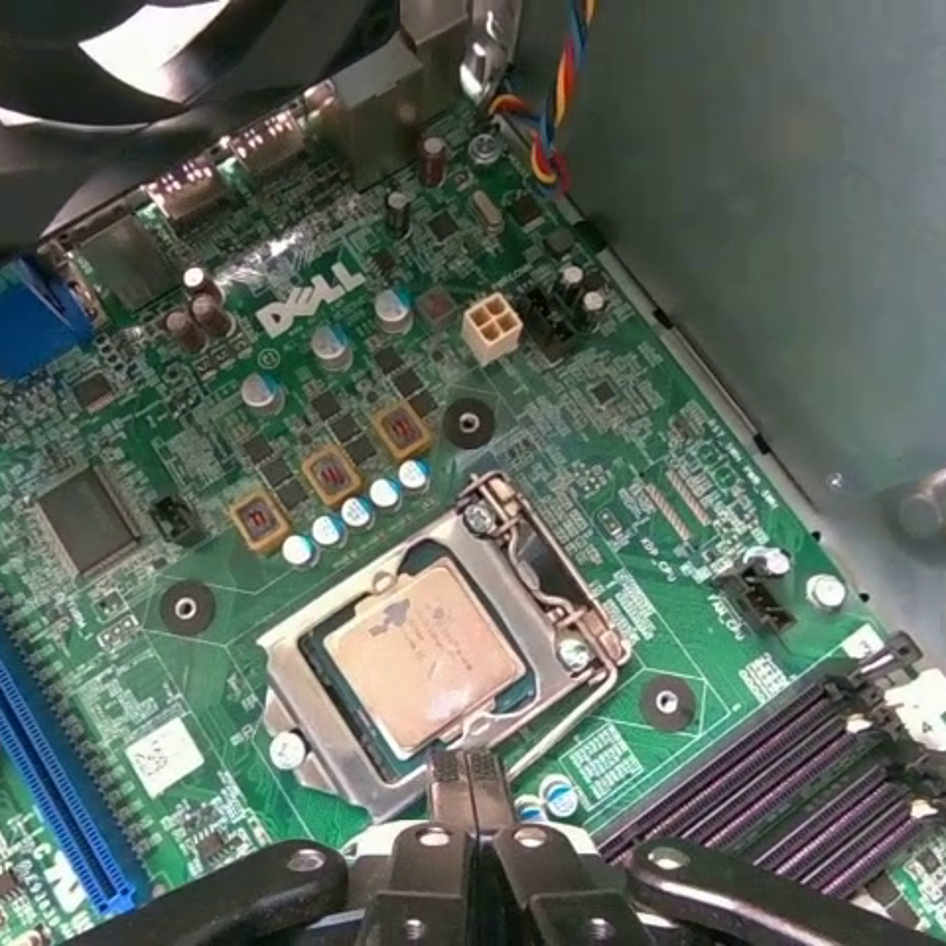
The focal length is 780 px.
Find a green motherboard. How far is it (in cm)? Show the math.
Pixel: (653, 497)
Endpoints: (64, 724), (649, 313)
Span in pixels = sqrt((649 - 64)^2 + (724 - 313)^2) = 715 px
True span ≈ 16.1 cm
Depth = focal length * true span / span in pixels = 780 * 16.1 / 715 = 17.6 cm
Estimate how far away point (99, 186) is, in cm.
13.3
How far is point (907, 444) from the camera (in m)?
0.146
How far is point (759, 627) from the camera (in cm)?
17.0
